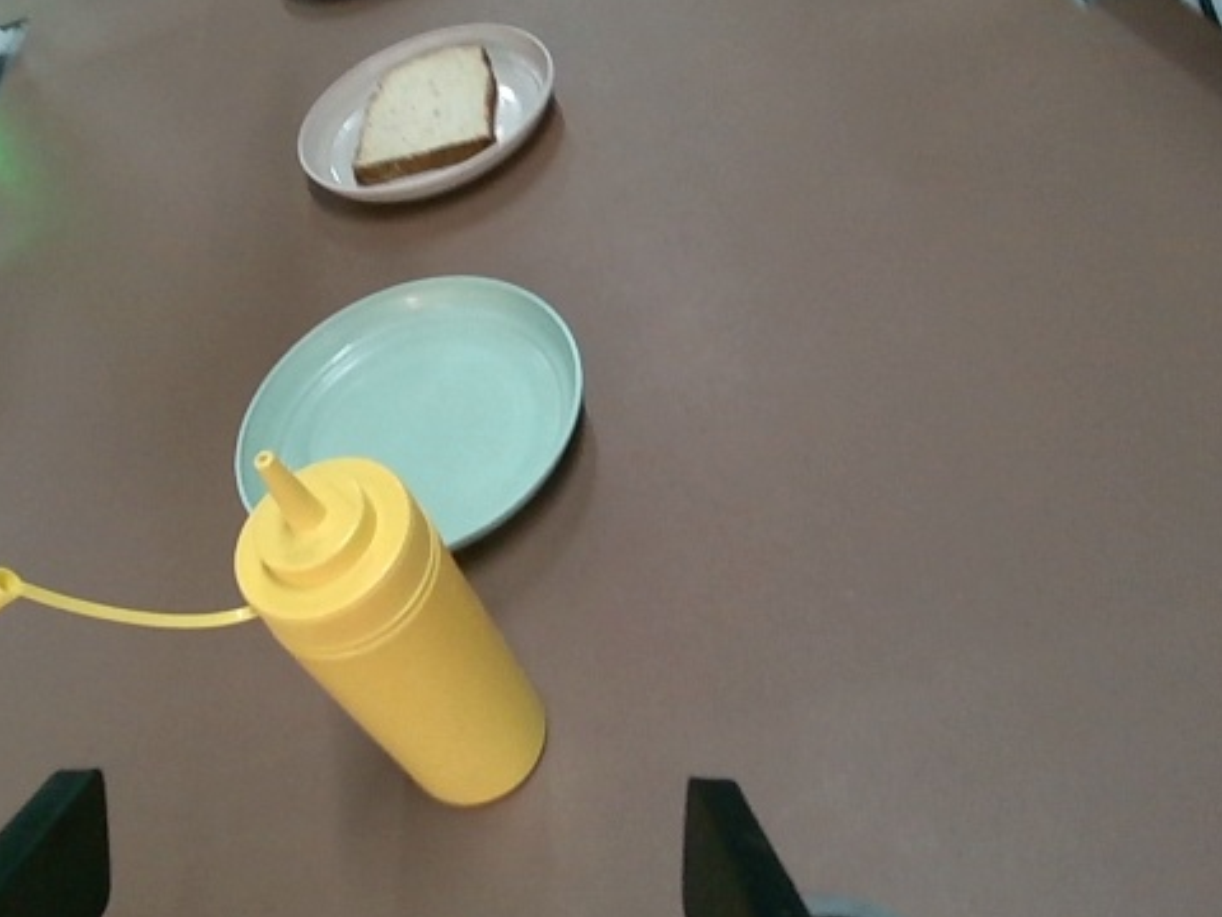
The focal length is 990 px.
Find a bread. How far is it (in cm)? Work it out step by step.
Location: (431, 110)
Endpoints: (363, 127), (494, 94)
Size in the image = sqrt((494 - 363)**2 + (127 - 94)**2) = 135 px
Physical size ~ 10.2 cm
Distance from the camera = focal length * physical size / size in the image = 990 * 10.2 / 135 = 74.8 cm
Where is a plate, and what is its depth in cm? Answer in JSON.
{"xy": [444, 378], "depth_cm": 56.1}
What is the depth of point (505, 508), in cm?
47.4
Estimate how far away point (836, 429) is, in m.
0.471
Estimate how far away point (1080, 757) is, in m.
0.353
